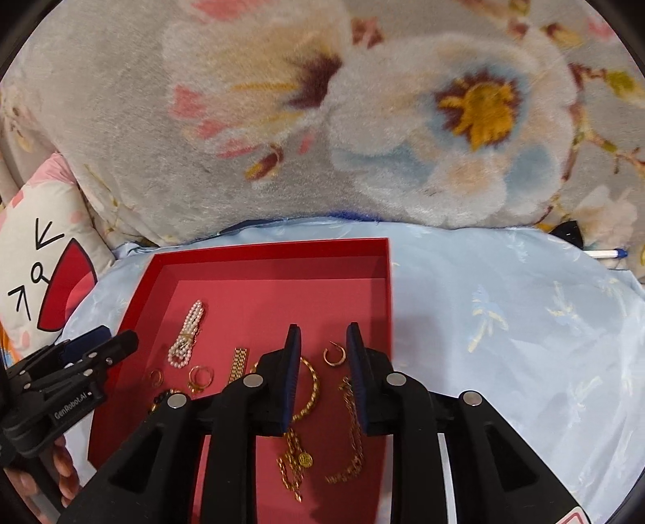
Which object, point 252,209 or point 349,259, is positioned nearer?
point 349,259

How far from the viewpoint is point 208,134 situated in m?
0.20

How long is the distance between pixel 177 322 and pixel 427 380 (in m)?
0.24

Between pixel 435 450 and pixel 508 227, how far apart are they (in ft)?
0.84

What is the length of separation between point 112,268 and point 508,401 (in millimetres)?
556

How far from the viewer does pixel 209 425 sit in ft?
0.19

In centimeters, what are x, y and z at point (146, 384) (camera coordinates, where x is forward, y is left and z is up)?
(18.6, 17.9, -12.3)

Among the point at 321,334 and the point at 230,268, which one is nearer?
the point at 321,334

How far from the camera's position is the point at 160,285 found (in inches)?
9.33

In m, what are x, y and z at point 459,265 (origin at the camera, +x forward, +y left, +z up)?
(0.197, -0.120, -0.002)

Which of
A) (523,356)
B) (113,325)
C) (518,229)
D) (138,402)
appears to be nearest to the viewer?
(523,356)

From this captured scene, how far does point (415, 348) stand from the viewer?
0.17m

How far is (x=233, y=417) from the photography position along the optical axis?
0.188 feet

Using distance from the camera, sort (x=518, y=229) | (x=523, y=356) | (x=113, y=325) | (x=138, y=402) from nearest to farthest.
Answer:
(x=523, y=356) < (x=138, y=402) < (x=518, y=229) < (x=113, y=325)

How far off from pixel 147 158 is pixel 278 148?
0.556ft

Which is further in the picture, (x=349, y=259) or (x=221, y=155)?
(x=221, y=155)

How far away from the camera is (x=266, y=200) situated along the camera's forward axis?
0.877 ft

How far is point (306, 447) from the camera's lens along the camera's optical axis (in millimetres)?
138

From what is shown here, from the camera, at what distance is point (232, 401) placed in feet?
0.21

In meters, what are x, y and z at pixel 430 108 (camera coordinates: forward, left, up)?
(0.145, -0.077, 0.111)

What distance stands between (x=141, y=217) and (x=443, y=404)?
1.410ft

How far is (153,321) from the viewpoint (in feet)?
0.72

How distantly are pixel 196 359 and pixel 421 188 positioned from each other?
0.26 m
